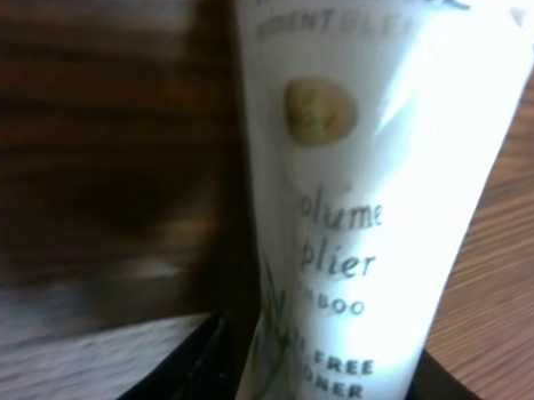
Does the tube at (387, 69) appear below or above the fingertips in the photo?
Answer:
above
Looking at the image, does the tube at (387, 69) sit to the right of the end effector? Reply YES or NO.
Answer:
YES
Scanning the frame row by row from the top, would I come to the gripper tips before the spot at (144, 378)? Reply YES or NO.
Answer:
YES
